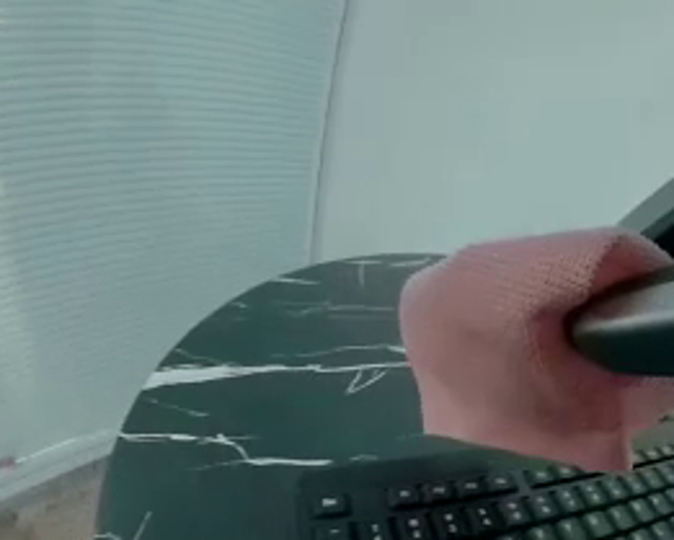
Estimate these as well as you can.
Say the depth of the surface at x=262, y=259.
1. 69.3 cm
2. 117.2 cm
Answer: 2.
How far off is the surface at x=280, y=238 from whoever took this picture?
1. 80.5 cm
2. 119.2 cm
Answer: 2.
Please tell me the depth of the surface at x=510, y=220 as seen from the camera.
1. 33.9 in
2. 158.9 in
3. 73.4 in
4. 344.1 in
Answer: 1.
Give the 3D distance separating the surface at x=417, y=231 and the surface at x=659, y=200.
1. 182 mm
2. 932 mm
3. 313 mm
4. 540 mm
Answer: 2.
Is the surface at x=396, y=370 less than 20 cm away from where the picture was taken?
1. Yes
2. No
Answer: 2.
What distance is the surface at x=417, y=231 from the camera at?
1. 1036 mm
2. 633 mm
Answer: 1.
